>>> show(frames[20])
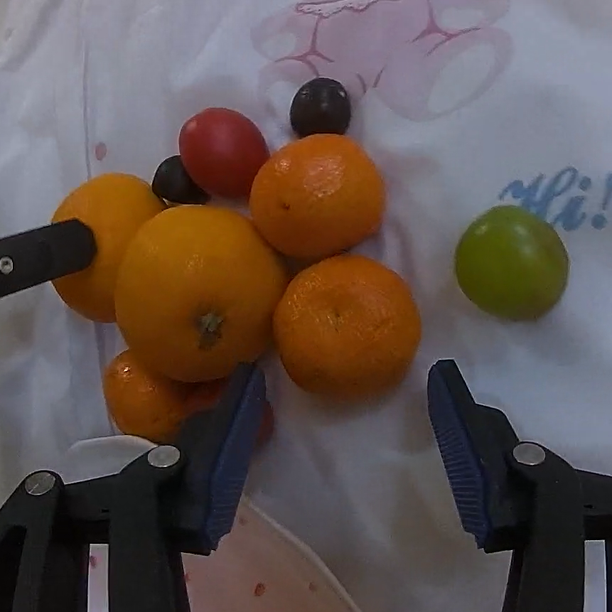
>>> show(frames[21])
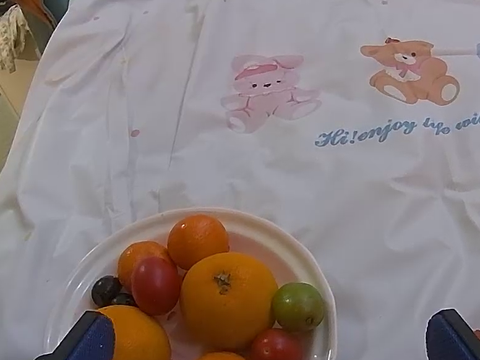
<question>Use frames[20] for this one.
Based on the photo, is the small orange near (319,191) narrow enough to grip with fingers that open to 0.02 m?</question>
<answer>Nope.</answer>
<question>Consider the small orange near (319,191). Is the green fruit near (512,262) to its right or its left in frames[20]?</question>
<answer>right</answer>
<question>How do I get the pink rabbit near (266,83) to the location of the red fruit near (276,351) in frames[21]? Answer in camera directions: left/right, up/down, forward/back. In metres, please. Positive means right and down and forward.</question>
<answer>(+0.009, +0.228, -0.234)</answer>
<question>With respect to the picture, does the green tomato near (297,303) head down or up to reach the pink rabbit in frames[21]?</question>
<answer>up</answer>
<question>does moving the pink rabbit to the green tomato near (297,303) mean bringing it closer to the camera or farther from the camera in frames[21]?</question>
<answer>closer</answer>
